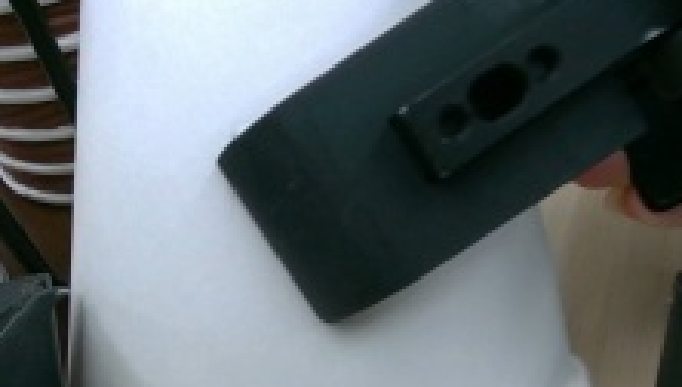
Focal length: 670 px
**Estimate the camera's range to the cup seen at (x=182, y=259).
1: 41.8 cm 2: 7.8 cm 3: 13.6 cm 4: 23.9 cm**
2

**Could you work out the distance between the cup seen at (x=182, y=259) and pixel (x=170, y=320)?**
0.8 cm

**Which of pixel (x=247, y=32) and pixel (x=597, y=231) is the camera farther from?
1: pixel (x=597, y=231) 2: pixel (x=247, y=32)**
1

